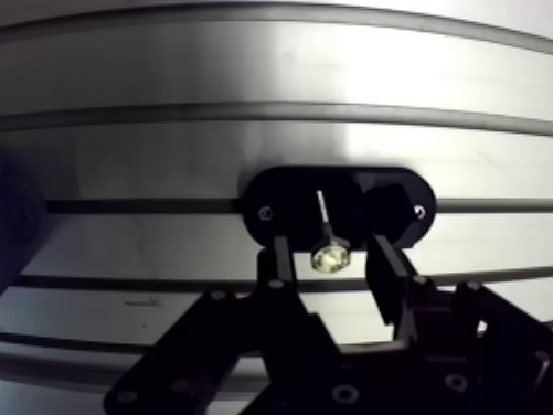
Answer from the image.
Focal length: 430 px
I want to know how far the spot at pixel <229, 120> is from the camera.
20.6 cm
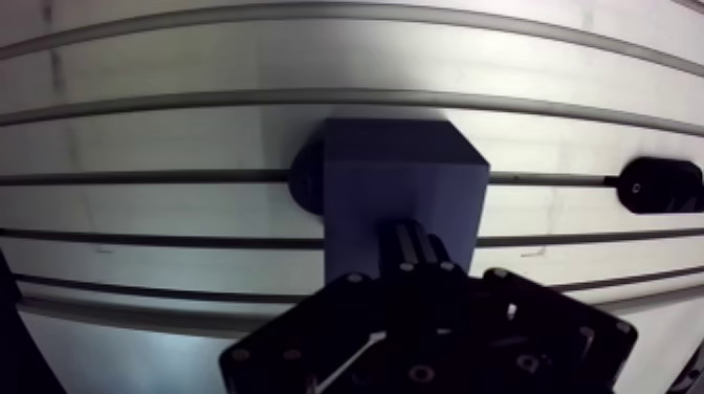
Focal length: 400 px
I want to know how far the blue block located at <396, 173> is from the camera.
17.3 cm
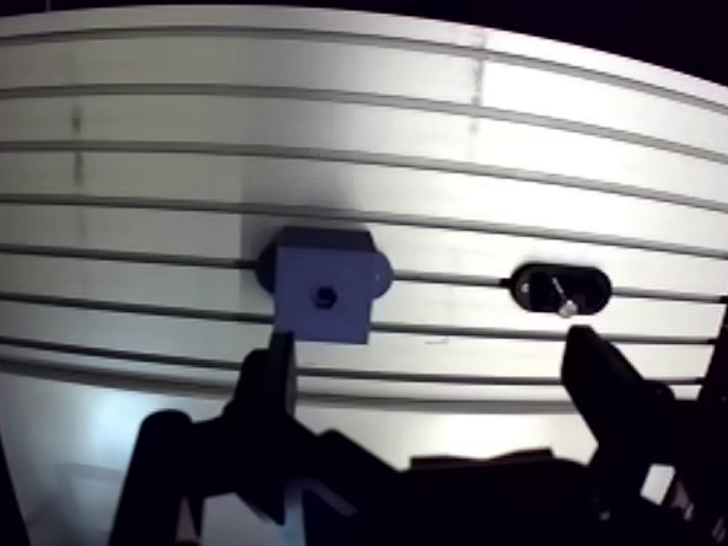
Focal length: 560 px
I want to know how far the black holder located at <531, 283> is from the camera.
49.1 cm
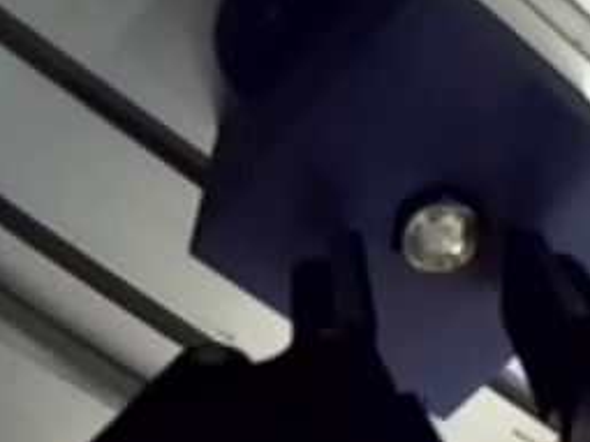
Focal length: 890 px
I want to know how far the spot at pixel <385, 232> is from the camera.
18.4 cm
